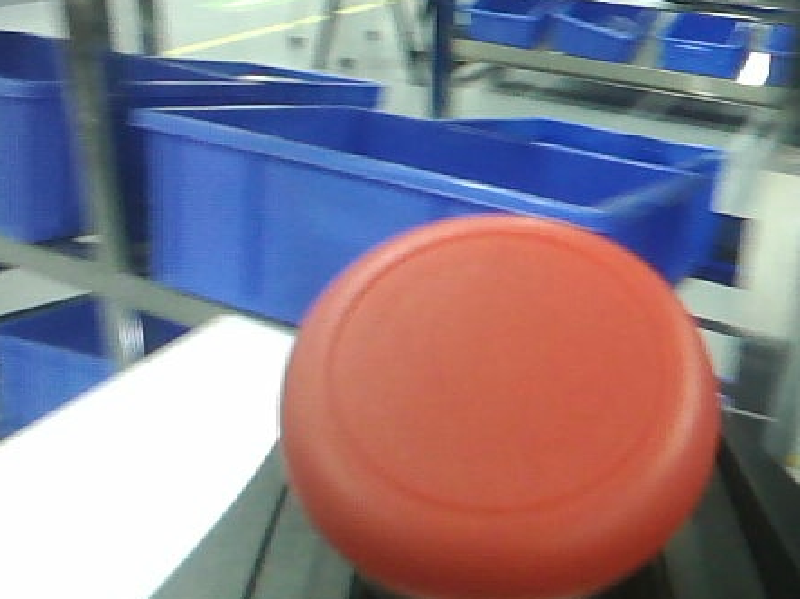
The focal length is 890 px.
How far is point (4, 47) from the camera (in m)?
1.33
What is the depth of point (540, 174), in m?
1.03
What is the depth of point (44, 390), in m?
1.27
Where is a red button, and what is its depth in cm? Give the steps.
Position in the image: (497, 401)
Edge pixels: (282, 412), (719, 412)
Size in the image = 719 - 282 = 437 px
Real size ≈ 3.8 cm
Distance = focal length * real size / size in the image = 890 * 3.8 / 437 = 7.7 cm
